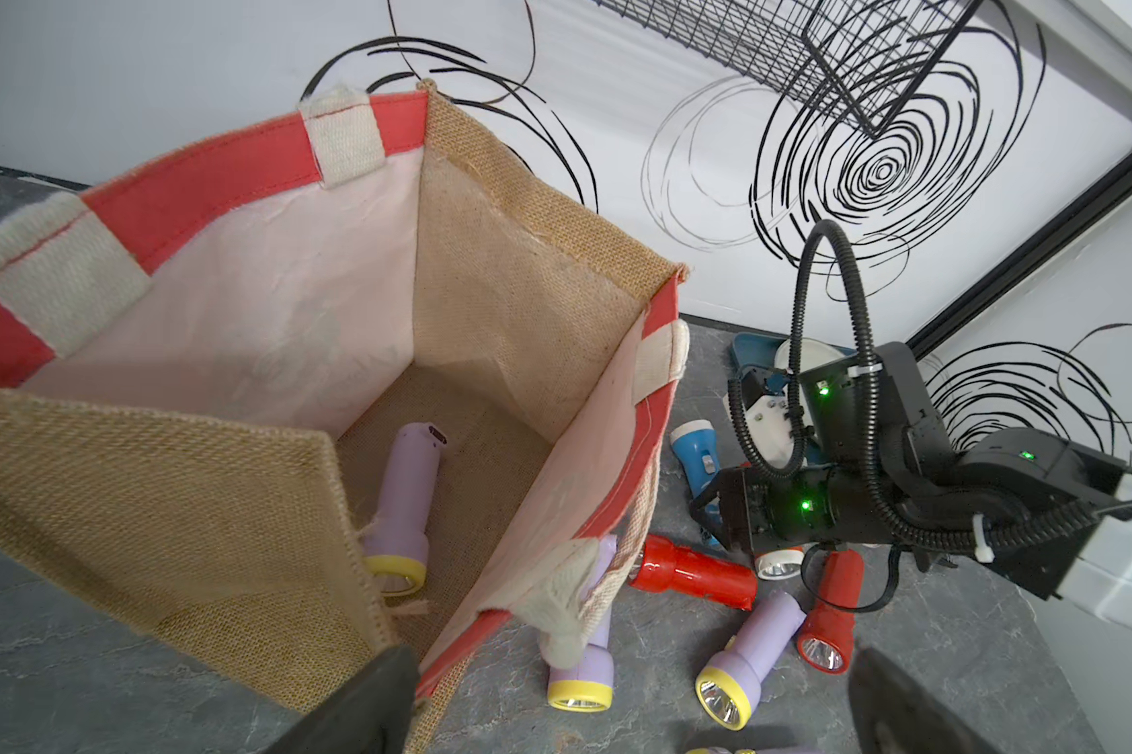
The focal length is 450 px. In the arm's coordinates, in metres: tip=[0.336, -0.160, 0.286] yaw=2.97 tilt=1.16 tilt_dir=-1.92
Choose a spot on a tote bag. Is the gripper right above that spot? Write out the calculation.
Tote bag: pixel (536, 245)
Going straight down, the gripper lands at: (471, 743)
Error right in the image ≈ -0.032 m, ignoring height (the point only appears right of the landing spot because of the viewpoint)
Error up in the image ≈ 0.226 m
Image right, in the arm's axes = (cos(yaw), sin(yaw)) = (cos(2.97), sin(2.97)) = (-0.985, 0.171)
Image up, in the arm's axes = (-sin(yaw), cos(yaw)) = (-0.171, -0.985)
Move = error right × image right + error up × image up = -0.032 × (-0.985, 0.171) + 0.226 × (-0.171, -0.985) = (-0.007, -0.228) m
Goal = tip + move = (0.336, -0.160) + (-0.007, -0.228) = (0.329, -0.388) m
Length of the move = √((-0.007)² + (-0.228)²) = 0.228 m
Lined up (within 0.02 m)? 0.228 ≥ 0.02, so no
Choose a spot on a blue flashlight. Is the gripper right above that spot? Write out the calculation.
Blue flashlight: pixel (694, 453)
Going straight down, the gripper lands at: (471, 743)
Error right in the image ≈ 0.180 m
Error up in the image ≈ 0.242 m
Image right, in the arm's axes = (cos(yaw), sin(yaw)) = (cos(2.97), sin(2.97)) = (-0.985, 0.171)
Image up, in the arm's axes = (-sin(yaw), cos(yaw)) = (-0.171, -0.985)
Move = error right × image right + error up × image up = 0.180 × (-0.985, 0.171) + 0.242 × (-0.171, -0.985) = (-0.219, -0.208) m
Goal = tip + move = (0.336, -0.160) + (-0.219, -0.208) = (0.117, -0.368) m
Length of the move = √((-0.219)² + (-0.208)²) = 0.302 m
Lined up (within 0.02 m)? 0.302 ≥ 0.02, so no
